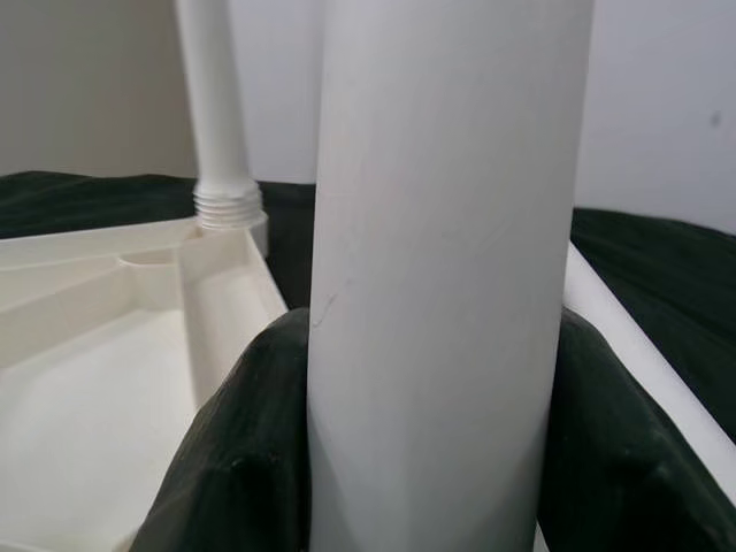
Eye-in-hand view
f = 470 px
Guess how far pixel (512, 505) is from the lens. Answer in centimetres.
6.3
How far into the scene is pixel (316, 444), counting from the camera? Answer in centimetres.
6.5
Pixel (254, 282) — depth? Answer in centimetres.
40.9
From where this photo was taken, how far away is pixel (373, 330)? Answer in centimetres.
6.1
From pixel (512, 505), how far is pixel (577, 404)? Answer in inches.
0.7
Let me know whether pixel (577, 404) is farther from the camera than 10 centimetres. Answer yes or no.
No
